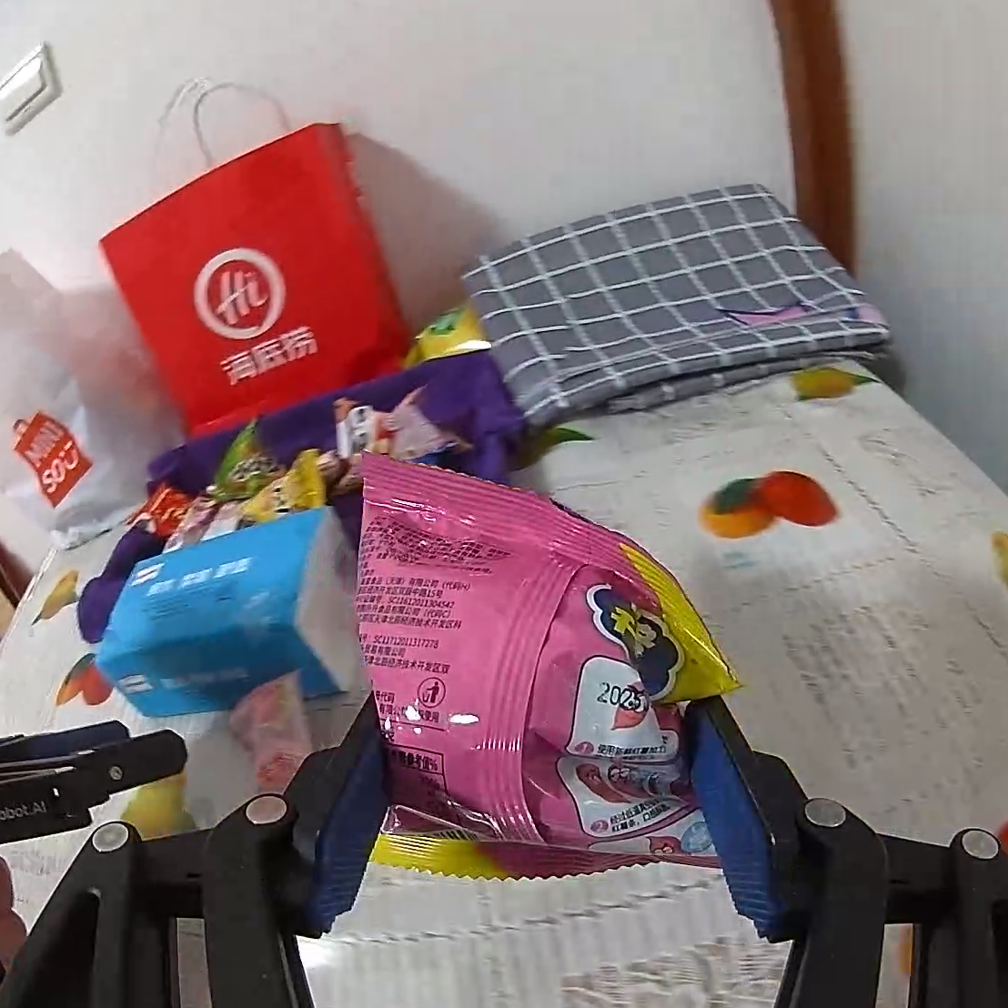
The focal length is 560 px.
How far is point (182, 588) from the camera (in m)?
0.261
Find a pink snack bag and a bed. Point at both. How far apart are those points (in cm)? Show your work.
Pink snack bag: at (526, 668), depth: about 9.4 cm
Bed: at (944, 650), depth: about 20.9 cm
Gap across the image: about 18.8 cm
Depth gap = 20.9 - 9.4 = 11.5 cm
Total distance = sqrt(gap across the image^2 + depth gap^2) = sqrt(18.8^2 + 11.5^2) = 22.0 cm
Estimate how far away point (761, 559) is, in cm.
27.6
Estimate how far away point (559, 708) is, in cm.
9.2
